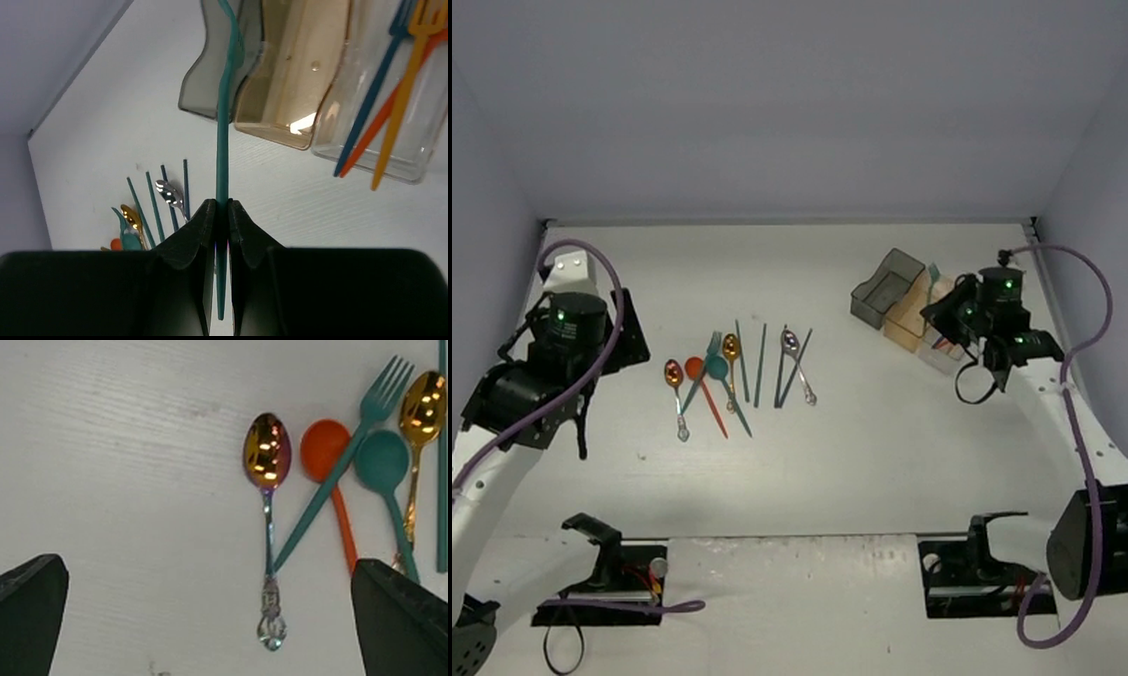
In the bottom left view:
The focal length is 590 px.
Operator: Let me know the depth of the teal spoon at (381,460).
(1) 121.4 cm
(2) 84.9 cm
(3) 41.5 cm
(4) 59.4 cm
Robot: (3) 41.5 cm
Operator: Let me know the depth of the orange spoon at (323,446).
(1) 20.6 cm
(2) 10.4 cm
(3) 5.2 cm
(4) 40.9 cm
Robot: (4) 40.9 cm
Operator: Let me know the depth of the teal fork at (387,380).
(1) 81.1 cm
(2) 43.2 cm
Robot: (2) 43.2 cm
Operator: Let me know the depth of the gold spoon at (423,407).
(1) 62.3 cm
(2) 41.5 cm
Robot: (2) 41.5 cm
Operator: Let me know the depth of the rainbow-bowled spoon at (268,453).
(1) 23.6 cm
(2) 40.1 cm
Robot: (2) 40.1 cm
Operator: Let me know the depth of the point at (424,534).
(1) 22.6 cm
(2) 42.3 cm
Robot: (2) 42.3 cm
